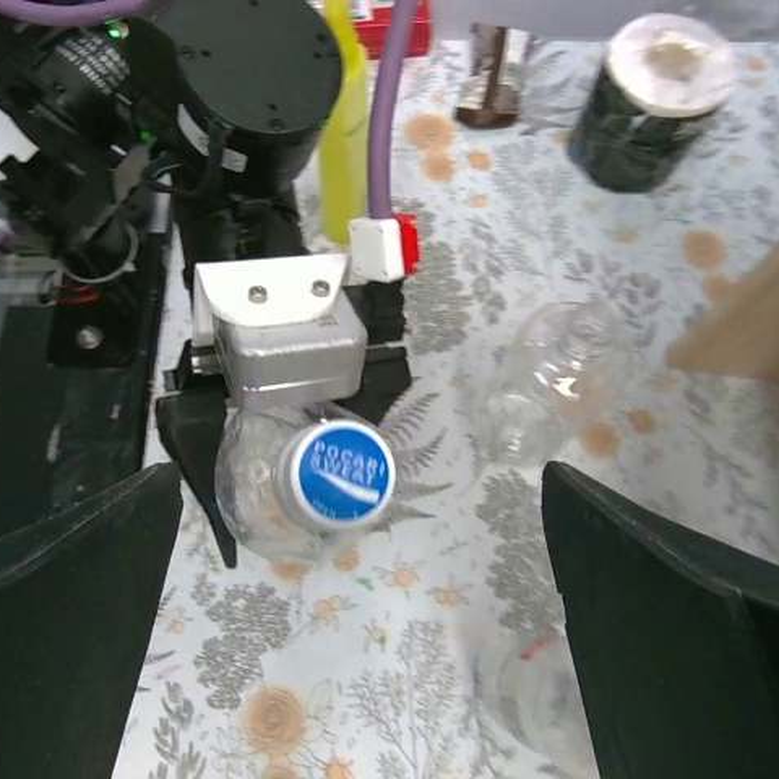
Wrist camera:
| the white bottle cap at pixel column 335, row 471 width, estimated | 0.03 metres |
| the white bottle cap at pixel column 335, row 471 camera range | 0.17 metres |
